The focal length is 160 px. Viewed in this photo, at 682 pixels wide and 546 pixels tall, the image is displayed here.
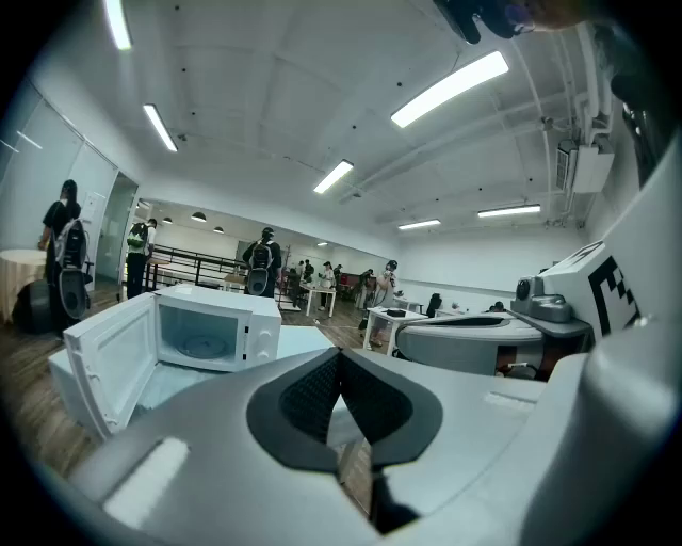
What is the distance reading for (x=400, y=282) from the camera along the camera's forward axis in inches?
228.25

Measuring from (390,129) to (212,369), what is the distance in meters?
3.268

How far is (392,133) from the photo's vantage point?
6.815 feet

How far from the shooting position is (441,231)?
4.734m

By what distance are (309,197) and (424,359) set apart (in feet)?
15.163

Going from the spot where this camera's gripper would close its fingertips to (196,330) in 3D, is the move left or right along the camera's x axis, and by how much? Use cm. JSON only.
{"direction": "left", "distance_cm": 64.1}

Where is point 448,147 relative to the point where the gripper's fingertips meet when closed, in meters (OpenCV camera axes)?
(1.712, -2.015, 1.793)

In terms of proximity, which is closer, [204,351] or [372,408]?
[372,408]

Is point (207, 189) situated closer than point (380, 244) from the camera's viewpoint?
Yes

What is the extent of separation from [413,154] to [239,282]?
3.888 m

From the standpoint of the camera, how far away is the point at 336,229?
467.6 cm

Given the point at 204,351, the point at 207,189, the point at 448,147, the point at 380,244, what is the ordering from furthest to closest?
the point at 380,244
the point at 207,189
the point at 448,147
the point at 204,351

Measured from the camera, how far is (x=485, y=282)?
3520mm

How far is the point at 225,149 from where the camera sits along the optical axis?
2.701 m

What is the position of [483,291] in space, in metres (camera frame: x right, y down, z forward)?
(3.925, 0.583, 3.539)

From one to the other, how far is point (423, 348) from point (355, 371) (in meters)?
0.048

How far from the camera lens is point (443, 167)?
94.57 inches

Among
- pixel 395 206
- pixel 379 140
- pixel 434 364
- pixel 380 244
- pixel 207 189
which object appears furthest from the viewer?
pixel 380 244

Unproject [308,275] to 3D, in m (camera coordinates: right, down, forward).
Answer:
(-1.023, 0.168, 5.127)

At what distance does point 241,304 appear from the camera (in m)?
0.499

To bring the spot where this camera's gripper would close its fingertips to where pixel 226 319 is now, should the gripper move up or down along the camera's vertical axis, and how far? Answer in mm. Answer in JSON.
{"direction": "down", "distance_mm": 164}

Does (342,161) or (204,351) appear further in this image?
(342,161)

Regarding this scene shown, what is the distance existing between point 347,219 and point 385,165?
2125mm

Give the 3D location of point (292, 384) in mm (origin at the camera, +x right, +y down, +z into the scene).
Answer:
(-21, 50, 60)

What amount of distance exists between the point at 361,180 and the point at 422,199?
5.331 ft

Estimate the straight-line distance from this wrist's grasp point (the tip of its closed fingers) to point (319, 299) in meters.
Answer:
4.937

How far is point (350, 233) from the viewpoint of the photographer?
4.891 meters
